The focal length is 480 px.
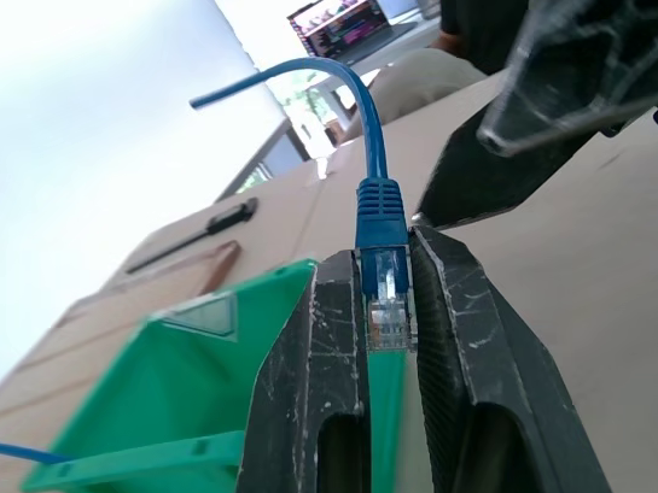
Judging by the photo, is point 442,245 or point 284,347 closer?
point 284,347

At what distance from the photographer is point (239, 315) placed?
0.306 m

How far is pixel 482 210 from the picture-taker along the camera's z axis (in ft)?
0.445

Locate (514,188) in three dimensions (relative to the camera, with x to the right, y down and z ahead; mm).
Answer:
(53, -16, 134)

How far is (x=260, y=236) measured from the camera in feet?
1.914

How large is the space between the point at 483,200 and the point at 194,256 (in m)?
0.521

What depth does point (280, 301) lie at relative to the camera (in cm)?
29.0

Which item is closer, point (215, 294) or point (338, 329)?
point (338, 329)

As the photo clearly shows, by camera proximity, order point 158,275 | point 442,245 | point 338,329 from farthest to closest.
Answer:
point 158,275, point 442,245, point 338,329

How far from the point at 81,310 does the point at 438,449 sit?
760 millimetres

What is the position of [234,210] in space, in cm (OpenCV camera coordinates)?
(-13.1, -5.1, 67.7)

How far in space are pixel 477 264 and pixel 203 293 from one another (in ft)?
1.504

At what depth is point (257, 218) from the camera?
64.7cm

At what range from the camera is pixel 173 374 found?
32.6cm

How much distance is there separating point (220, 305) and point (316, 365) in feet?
0.828

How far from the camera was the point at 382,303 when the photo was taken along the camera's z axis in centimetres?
8.8

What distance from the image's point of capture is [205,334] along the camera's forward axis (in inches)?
12.79

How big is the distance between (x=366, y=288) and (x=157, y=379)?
269mm

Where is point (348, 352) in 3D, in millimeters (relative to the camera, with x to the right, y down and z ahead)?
(3, 14, 64)

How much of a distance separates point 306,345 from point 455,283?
2.5cm

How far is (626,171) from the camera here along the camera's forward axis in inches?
11.69

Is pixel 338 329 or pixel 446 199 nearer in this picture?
pixel 338 329

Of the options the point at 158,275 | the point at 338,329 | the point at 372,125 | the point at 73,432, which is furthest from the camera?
the point at 158,275
